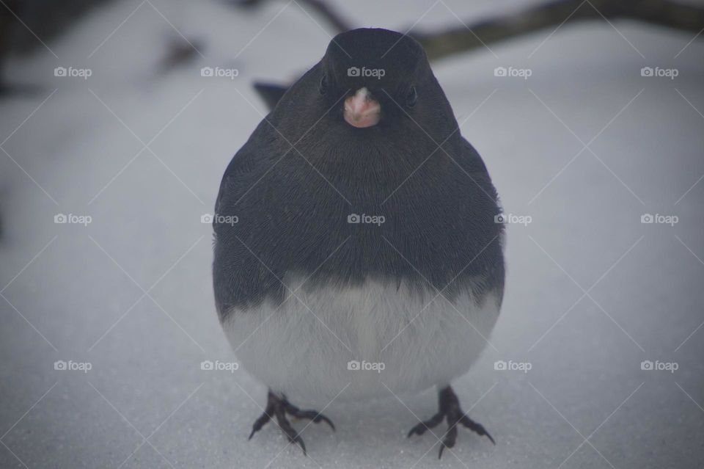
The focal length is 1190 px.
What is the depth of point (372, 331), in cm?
30.7
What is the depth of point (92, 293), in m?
0.395
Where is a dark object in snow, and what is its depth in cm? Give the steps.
Pixel: (359, 234)
Endpoints: (301, 445), (368, 31)
Size in pixels = sqrt((368 - 301)^2 + (445 - 31)^2) = 419 px
Physical size: about 10.8 cm
Depth = focal length * physical size / size in pixels = 1190 * 10.8 / 419 = 30.7 cm
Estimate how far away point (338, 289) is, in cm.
30.1
